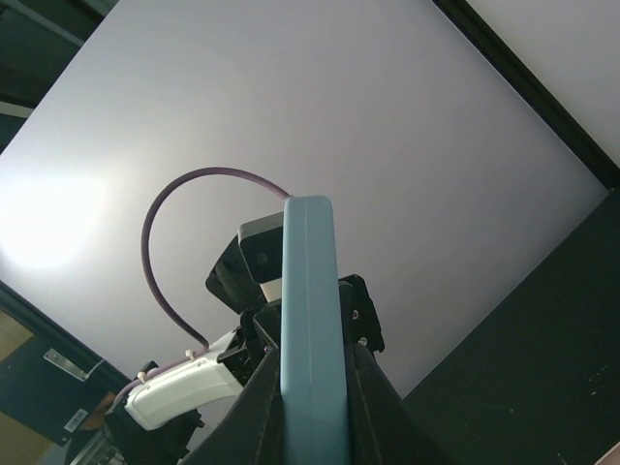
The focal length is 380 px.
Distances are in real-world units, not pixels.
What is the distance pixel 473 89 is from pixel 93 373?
98.9cm

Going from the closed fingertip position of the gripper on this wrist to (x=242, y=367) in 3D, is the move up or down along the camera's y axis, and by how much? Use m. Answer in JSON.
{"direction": "down", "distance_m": 0.108}

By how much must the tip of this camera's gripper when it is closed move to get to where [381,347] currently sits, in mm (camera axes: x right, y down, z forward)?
(56, 55, 200)

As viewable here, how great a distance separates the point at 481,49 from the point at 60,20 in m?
3.050

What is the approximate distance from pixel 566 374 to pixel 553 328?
0.092m

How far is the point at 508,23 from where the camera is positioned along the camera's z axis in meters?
0.669

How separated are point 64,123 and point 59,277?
31.3cm

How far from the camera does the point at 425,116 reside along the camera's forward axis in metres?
0.755

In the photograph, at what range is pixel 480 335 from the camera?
736mm

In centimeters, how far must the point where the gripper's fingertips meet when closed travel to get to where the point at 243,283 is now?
27.1

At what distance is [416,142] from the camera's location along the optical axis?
763 millimetres

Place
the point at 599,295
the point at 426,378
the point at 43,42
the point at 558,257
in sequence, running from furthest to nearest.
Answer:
the point at 43,42 > the point at 426,378 > the point at 558,257 > the point at 599,295

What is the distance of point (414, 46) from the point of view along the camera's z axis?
732mm

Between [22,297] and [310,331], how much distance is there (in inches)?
36.95

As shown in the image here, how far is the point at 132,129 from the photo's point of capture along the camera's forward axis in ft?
2.414

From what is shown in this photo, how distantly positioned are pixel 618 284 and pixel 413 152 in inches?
15.92

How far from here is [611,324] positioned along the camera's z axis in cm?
53.5

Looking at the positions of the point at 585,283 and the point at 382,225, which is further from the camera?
the point at 382,225

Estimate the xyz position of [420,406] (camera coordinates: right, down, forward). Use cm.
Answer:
(22.2, 33.3, 72.7)

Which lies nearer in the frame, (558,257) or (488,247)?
(558,257)

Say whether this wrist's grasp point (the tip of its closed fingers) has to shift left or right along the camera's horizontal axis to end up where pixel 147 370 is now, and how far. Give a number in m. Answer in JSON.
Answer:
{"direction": "left", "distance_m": 0.220}

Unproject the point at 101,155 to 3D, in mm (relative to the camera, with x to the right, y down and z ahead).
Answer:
(-404, -154, 742)

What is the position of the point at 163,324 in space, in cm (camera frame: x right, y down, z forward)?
(-30.5, 19.3, 80.7)

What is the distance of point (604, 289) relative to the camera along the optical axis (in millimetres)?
584

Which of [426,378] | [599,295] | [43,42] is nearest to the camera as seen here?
[599,295]

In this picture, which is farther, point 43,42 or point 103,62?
point 43,42

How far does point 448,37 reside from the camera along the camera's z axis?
0.731 meters
